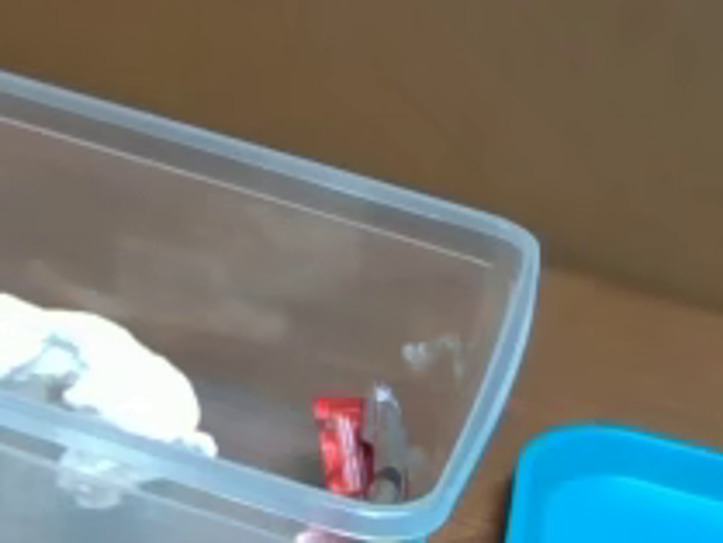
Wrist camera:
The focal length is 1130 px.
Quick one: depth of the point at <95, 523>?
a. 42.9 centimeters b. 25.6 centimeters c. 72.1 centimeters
b

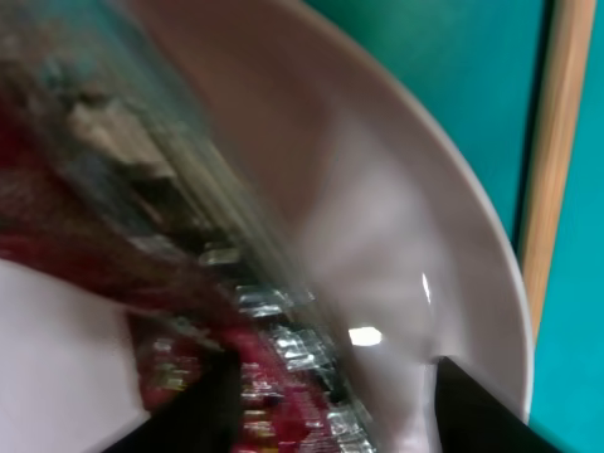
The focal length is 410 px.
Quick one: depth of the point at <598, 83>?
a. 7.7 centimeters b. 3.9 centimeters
a

